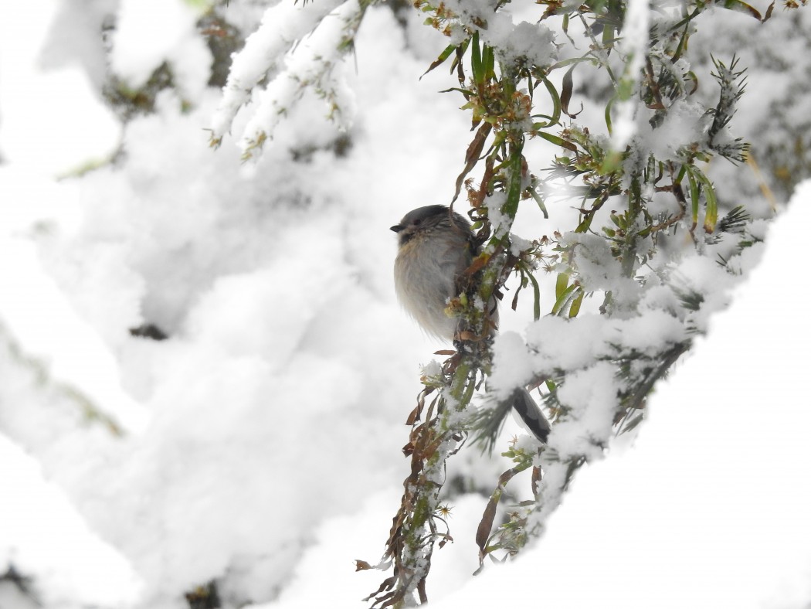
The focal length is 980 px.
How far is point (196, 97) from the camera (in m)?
0.478
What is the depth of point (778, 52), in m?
0.378
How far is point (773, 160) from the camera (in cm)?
36.4
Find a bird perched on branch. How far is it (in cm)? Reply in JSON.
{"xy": [442, 282], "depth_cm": 37.6}
